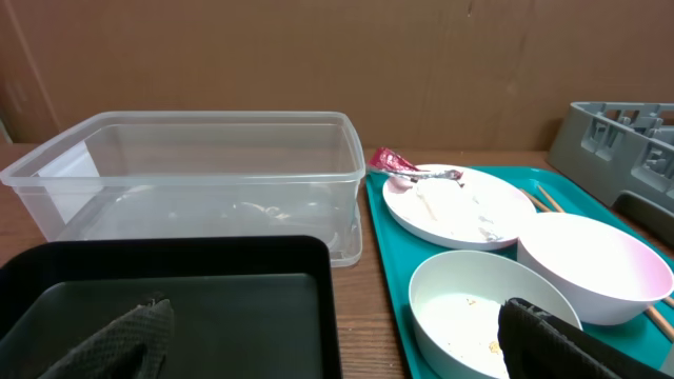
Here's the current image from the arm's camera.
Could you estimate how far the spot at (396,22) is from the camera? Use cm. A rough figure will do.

About 52 cm

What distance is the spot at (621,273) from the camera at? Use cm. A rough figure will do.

About 32 cm

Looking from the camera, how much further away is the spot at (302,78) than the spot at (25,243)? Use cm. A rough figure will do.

About 20 cm

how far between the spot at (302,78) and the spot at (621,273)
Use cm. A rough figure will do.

About 48 cm

